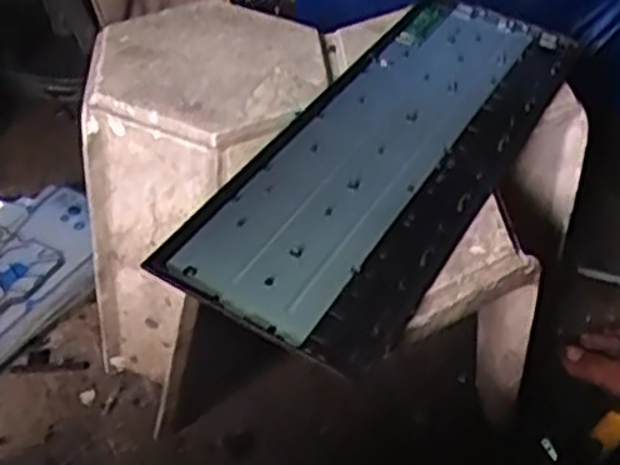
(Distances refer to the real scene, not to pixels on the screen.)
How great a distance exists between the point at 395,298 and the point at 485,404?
0.305m

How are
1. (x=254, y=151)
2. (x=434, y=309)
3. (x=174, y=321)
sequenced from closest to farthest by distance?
1. (x=434, y=309)
2. (x=254, y=151)
3. (x=174, y=321)

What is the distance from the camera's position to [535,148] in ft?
2.119

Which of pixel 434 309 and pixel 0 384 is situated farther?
pixel 0 384

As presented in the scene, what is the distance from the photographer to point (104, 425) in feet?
2.309

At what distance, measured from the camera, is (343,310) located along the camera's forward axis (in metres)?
0.479

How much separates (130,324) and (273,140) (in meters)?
0.237

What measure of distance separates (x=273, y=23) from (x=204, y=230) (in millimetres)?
264

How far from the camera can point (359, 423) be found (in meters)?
0.741

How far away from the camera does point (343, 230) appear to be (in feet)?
1.713

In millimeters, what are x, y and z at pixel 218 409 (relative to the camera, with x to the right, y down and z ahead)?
(-79, 152, 722)

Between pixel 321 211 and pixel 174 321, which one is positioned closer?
pixel 321 211

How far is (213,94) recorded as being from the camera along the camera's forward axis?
2.053 ft

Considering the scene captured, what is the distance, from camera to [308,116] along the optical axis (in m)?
0.598

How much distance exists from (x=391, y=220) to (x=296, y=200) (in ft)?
0.203

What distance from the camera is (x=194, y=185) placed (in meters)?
0.620

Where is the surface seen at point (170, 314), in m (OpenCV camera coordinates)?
(-0.114, 0.067, 0.684)

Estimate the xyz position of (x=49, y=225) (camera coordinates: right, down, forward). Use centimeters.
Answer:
(-26.3, -0.7, 84.1)

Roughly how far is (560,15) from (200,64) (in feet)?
1.320

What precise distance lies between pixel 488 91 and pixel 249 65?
18.5 cm

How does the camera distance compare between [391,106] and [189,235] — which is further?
[391,106]

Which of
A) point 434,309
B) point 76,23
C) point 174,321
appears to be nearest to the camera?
point 434,309

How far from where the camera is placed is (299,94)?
638 millimetres
